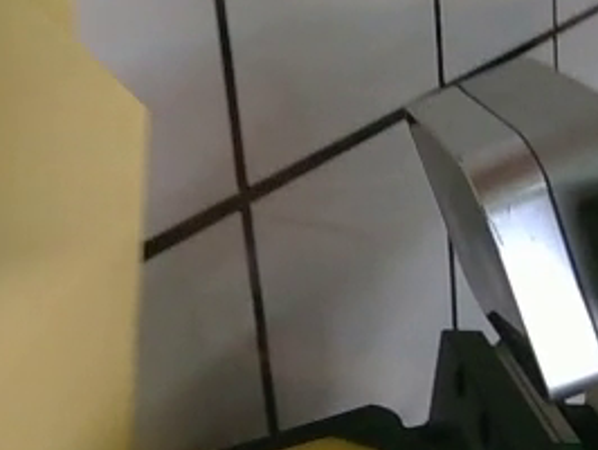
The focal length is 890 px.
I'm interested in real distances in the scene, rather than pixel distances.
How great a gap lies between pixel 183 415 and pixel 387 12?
0.119m

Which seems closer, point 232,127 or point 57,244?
point 57,244

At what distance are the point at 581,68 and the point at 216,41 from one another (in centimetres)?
23.9

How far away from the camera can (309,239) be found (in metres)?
0.216

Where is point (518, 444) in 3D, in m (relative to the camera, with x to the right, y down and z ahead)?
(0.037, 0.038, 0.160)

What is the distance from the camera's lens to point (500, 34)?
0.993 ft

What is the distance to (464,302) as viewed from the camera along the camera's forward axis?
300 millimetres

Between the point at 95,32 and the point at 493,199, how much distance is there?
73mm

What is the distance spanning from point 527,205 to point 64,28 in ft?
0.258

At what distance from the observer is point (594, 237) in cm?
12.1

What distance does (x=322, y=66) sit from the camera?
21.3 cm

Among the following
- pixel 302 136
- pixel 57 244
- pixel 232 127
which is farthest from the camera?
pixel 302 136

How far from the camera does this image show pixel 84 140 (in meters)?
0.151

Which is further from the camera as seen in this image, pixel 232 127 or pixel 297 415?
pixel 297 415

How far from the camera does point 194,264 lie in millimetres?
181

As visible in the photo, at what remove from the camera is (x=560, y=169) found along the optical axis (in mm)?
120

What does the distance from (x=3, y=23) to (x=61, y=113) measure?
0.061 feet

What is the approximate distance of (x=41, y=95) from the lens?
0.142 m

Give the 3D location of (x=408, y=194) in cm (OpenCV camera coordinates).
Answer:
(3.0, -0.9, 25.8)

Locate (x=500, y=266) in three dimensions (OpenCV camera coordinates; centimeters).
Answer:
(2.7, 0.6, 12.7)

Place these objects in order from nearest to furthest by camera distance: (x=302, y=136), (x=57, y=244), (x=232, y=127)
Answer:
1. (x=57, y=244)
2. (x=232, y=127)
3. (x=302, y=136)

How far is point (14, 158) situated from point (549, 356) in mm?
86

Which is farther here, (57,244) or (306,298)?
(306,298)
